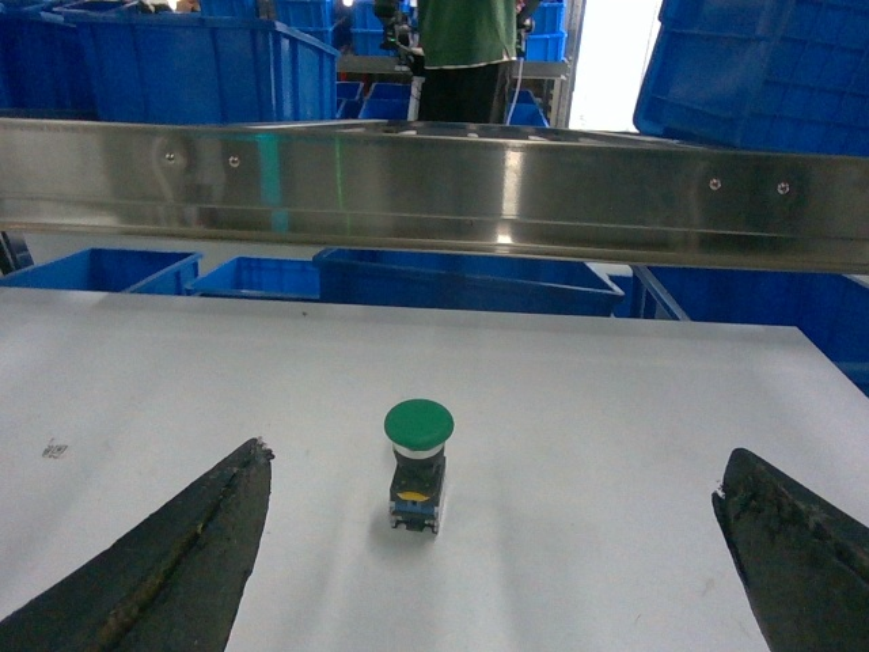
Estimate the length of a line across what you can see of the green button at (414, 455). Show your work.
Real size: about 8.0 cm
Edge pixels: (405, 527), (422, 399)
Size in the image = sqrt((422 - 405)^2 + (527 - 399)^2) = 129 px
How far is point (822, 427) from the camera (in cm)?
43.3
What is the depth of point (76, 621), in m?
0.060
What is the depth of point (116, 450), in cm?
37.8
